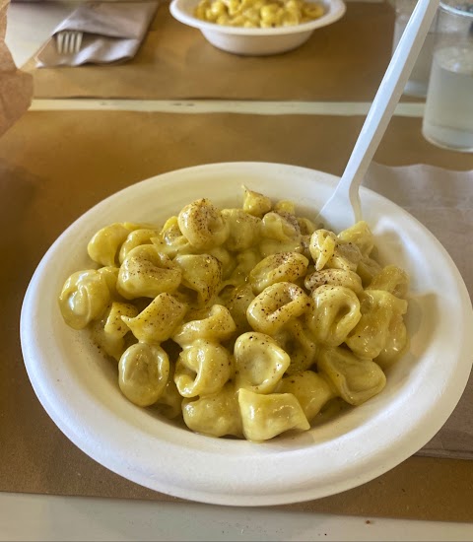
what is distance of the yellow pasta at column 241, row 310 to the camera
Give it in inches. 12.6 inches.
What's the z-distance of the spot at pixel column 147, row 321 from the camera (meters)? 0.303 meters.
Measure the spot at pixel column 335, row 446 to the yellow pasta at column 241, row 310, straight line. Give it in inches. 2.9 inches.
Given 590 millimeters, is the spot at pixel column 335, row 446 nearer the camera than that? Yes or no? Yes.
